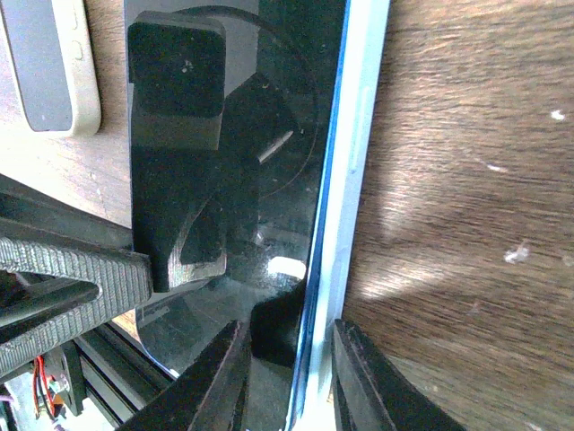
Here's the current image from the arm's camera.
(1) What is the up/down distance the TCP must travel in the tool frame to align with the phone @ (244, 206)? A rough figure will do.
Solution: 0.03 m up
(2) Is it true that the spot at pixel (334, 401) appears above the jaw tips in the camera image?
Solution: no
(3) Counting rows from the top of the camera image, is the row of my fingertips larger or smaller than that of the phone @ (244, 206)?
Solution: larger
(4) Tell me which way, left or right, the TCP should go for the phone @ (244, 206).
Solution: left
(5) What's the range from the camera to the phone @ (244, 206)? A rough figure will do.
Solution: roughly 0.09 m
